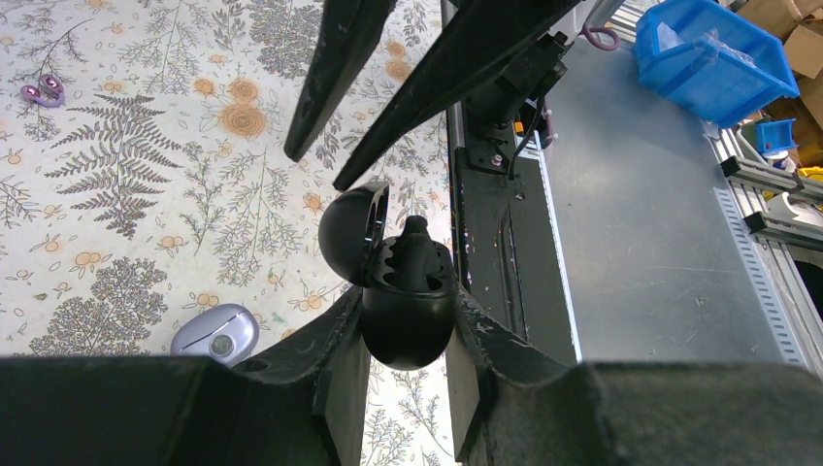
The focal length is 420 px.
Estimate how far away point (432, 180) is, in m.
0.486
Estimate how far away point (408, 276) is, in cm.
9.9
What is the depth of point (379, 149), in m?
0.123
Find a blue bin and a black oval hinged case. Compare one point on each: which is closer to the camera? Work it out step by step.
Blue bin: pixel (713, 58), depth ~ 66.1 cm
Black oval hinged case: pixel (410, 325), depth ~ 9.6 cm
Comparison: 9.6 < 66.1
Closer to the camera: black oval hinged case
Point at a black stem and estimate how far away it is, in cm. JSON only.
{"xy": [418, 238], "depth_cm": 10.8}
